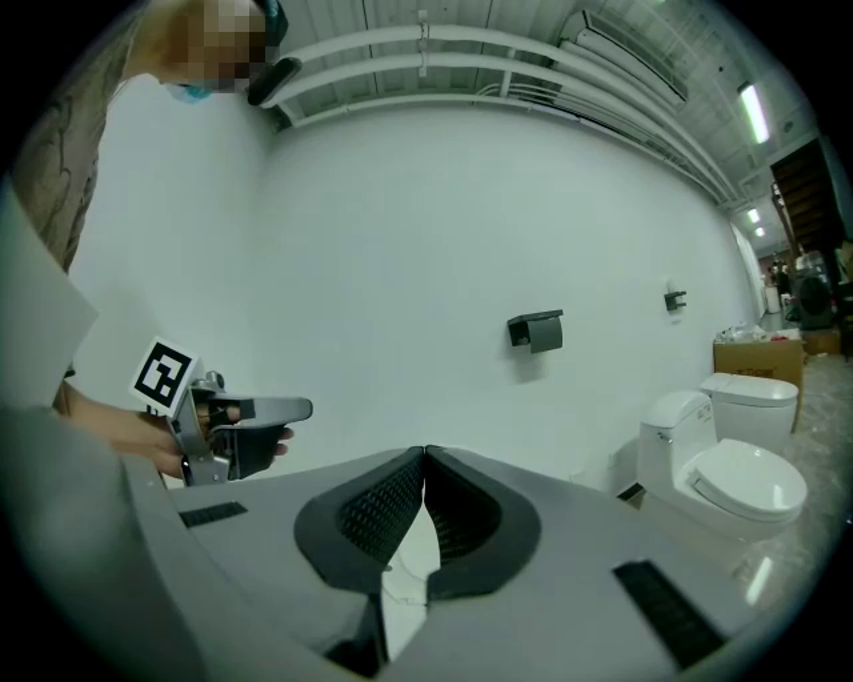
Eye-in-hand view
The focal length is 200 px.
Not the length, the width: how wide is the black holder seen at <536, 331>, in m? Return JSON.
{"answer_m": 0.181}
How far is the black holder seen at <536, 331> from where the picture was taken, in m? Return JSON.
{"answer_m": 0.609}
